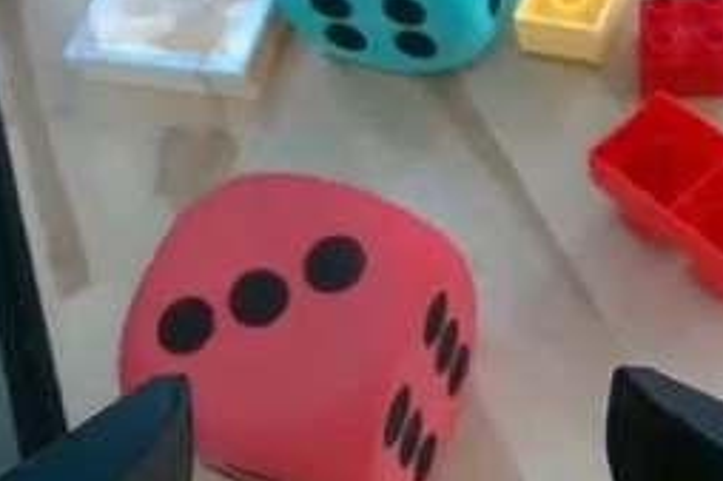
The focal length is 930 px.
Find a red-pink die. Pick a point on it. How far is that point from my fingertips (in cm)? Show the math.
Where the fingertips would meet: at (422, 425), depth: about 10.9 cm
Red-pink die: at (300, 340), depth: about 23.7 cm
Ahead = object depth - fingertip depth = 23.7 - 10.9 = 12.8 cm
Right of the fingertips: about -1.9 cm
Down from the fingertips: about 0.0 cm
Distance = sqrt(ahead^2 + right^2 + down^2) = sqrt(12.8^2 + (-1.9)^2 + 0.0^2) = 12.9 cm
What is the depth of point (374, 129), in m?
0.360
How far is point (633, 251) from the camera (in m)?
0.306
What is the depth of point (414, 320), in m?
0.240
